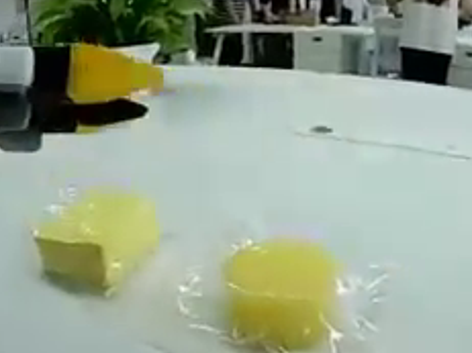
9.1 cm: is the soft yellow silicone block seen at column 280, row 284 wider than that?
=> no
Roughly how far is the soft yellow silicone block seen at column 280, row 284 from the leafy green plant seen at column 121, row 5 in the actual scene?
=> ~67.9 cm
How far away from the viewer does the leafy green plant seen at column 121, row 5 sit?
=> ~75.0 cm
